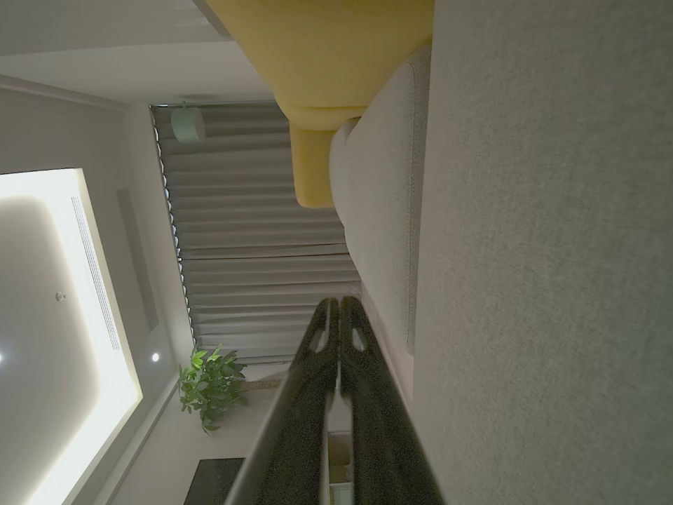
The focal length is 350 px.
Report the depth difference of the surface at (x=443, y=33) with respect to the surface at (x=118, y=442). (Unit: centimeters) -267.8 centimeters
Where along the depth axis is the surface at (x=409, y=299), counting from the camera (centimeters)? 62.5 centimeters
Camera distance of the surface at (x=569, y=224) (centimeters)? 15.2 centimeters
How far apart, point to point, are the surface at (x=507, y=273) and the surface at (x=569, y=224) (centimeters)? 5.3 centimeters
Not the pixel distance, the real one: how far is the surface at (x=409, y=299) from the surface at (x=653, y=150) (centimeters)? 52.4 centimeters
